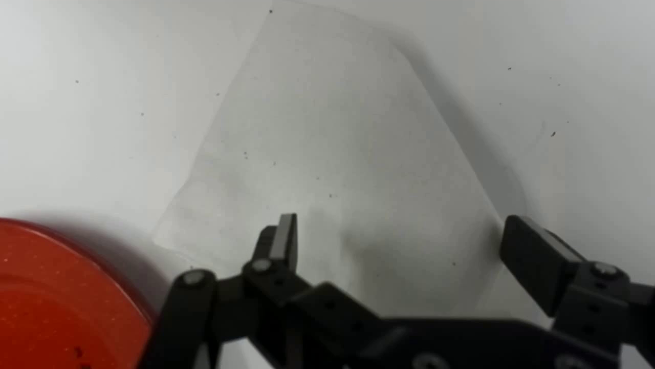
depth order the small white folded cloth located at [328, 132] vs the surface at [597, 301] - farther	small white folded cloth located at [328, 132]
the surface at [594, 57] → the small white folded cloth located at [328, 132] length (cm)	13.7
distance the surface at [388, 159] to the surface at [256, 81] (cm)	8.6
